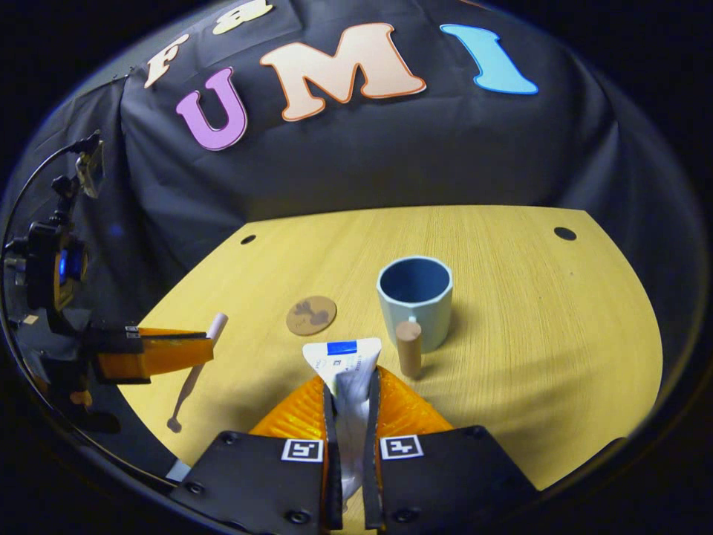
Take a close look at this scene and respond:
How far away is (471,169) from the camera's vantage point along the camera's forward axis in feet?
1.613

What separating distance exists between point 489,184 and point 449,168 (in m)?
0.113

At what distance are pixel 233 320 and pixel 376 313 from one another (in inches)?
10.39

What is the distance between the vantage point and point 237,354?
321mm

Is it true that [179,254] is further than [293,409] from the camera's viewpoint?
Yes

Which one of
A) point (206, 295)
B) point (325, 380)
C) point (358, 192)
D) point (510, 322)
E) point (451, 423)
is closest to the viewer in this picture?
point (325, 380)

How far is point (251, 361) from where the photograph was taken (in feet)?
1.005

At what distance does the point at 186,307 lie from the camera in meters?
0.451

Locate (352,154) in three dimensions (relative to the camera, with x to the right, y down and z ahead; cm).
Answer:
(-0.8, -32.4, 54.5)

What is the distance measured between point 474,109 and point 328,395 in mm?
627

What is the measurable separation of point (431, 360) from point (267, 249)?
513mm

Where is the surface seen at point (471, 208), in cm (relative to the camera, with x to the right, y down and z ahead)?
(30.7, -18.0, 56.9)

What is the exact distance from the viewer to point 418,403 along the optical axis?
9.4cm

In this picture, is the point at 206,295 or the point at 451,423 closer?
the point at 451,423

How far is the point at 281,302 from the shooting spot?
1.344ft

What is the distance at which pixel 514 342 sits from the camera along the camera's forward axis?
0.791 feet

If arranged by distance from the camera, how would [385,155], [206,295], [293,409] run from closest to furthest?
[293,409], [206,295], [385,155]

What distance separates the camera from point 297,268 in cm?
49.7

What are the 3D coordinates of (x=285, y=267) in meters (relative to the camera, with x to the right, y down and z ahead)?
(-0.156, -0.001, 0.511)

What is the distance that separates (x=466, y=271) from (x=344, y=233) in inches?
12.51

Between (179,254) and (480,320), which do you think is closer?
(480,320)

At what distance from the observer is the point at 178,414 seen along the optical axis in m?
0.220

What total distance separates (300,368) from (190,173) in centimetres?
68.2
